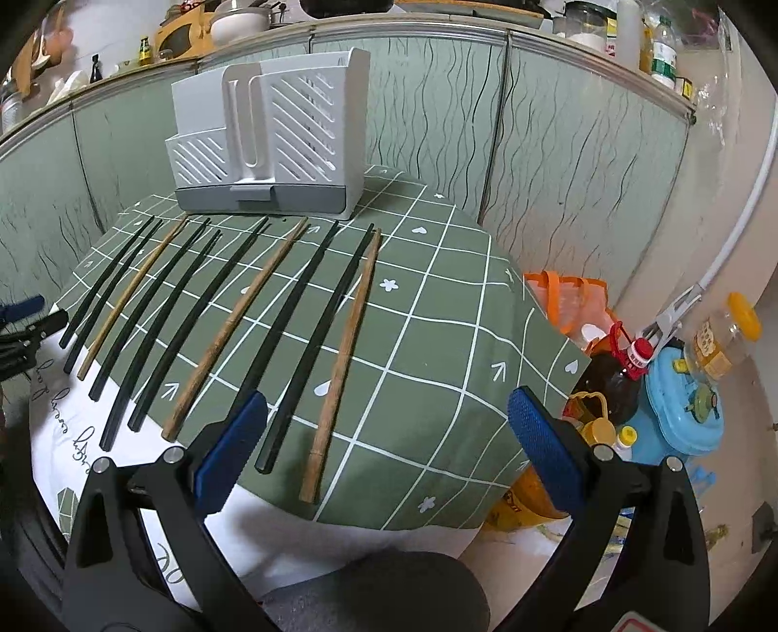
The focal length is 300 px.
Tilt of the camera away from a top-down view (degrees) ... 44
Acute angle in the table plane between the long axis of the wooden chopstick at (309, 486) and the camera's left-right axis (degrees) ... 81
